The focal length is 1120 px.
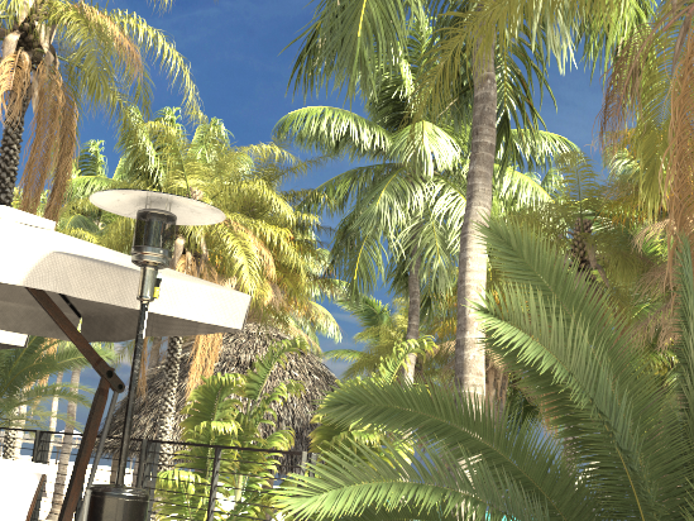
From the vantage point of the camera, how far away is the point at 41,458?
27.7 ft

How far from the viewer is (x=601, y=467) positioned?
717 centimetres

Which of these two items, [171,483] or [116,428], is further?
[116,428]

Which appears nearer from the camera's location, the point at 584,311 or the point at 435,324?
the point at 584,311

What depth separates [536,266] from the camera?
6.87m

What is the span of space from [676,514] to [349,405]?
81.3 inches

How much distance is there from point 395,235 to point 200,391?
19.3 m

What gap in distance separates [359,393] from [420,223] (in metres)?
24.1

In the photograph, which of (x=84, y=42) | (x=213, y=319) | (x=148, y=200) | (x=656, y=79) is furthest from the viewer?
(x=84, y=42)

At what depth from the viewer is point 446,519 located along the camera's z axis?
7312mm

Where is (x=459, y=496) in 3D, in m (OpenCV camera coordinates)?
(0.59, 1.24, 5.89)

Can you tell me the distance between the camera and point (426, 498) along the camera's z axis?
5730 millimetres

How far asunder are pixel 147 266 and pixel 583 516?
3.06 meters

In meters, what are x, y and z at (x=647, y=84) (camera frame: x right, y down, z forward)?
(3.11, -1.82, 11.74)

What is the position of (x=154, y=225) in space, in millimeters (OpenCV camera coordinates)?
(-974, -176, 5644)

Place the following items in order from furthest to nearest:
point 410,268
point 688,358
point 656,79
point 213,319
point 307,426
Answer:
point 410,268 > point 307,426 > point 656,79 > point 688,358 > point 213,319

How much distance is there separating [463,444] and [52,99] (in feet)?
48.6

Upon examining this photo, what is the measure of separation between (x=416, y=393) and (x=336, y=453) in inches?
264

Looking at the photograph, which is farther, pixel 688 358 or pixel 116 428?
pixel 116 428

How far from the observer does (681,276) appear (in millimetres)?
7421

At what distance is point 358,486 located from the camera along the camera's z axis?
5.71 m

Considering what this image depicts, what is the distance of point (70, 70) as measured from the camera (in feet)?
71.3

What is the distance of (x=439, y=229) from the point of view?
30045 millimetres
